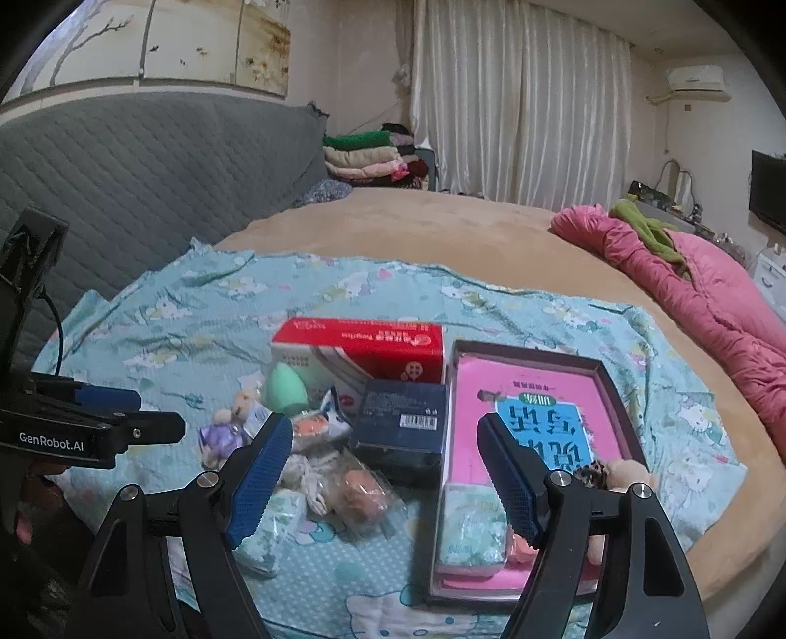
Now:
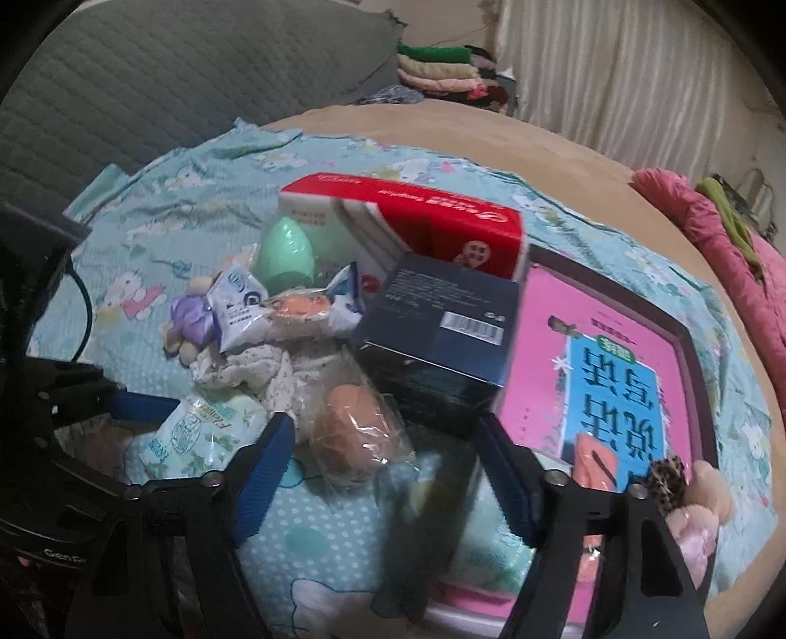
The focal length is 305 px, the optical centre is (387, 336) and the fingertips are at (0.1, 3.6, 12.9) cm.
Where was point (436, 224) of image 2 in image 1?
[384, 355]
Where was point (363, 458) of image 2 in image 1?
[373, 508]
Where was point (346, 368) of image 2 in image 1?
[348, 460]
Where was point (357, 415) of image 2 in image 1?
[364, 485]
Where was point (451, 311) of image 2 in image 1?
[404, 414]
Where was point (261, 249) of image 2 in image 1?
[268, 389]
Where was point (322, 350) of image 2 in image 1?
[324, 450]
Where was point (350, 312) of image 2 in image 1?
[340, 422]
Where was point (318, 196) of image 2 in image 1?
[300, 345]
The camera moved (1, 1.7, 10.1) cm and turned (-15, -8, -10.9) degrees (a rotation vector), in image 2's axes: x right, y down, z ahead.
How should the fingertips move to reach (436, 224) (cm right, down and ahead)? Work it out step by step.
Same point in image 1: (384, 355)
Lens distortion: too large to triangulate
Estimated depth ≈ 17.6 cm
Right of the camera ≈ 3.0 cm
Down from the camera ≈ -6.9 cm
Offset = (right, down, depth) - fingertips = (3.0, -6.9, 17.6) - (0.1, 3.6, 12.9) = (2.9, -10.5, 4.7) cm
Is that point where the fingertips would close? no
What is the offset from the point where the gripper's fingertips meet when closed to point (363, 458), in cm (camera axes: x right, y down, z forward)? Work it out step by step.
Same point in image 1: (373, 508)
Lens distortion: too large to triangulate
Estimated depth ≈ 12.0 cm
Right of the camera ≈ -1.0 cm
Down from the camera ≈ 5.1 cm
Offset = (right, down, depth) - fingertips = (-1.0, 5.1, 12.0) - (0.1, 3.6, 12.9) = (-1.1, 1.5, -0.9) cm
Is that point where the fingertips would close? maybe
